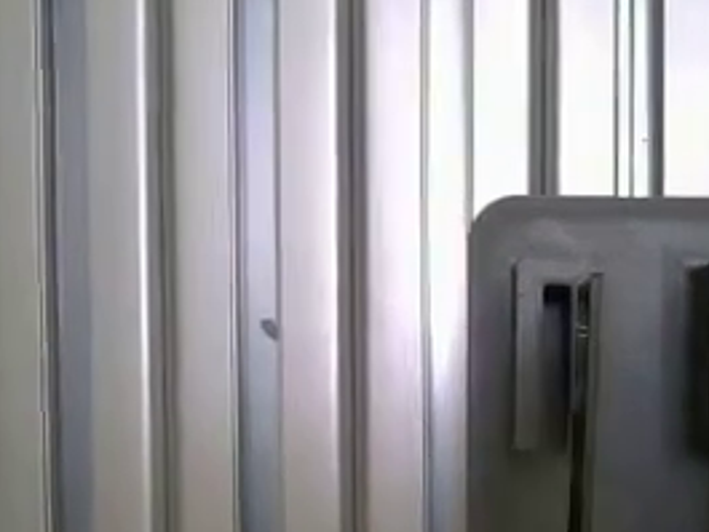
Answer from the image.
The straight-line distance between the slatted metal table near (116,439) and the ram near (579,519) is 99 millimeters.
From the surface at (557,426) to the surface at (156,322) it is 87 millimeters.
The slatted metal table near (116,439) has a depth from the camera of 227 millimeters.
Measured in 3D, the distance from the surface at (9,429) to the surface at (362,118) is 99 millimeters.
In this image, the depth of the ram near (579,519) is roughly 207 millimeters.
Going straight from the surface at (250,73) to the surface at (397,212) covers 43 millimeters.
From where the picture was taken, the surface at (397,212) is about 226 millimeters away.
